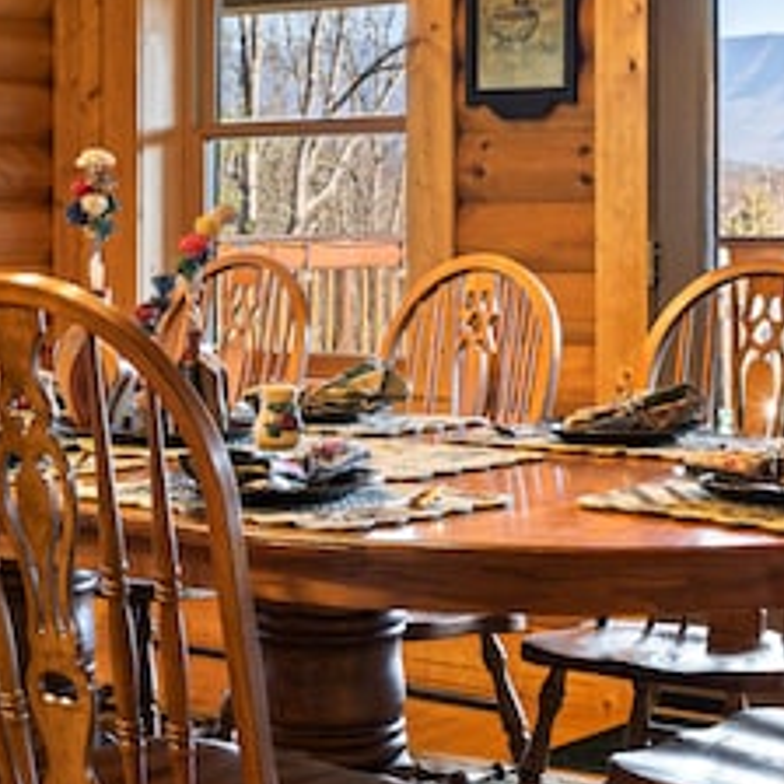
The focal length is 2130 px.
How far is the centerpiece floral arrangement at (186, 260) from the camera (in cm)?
282.5
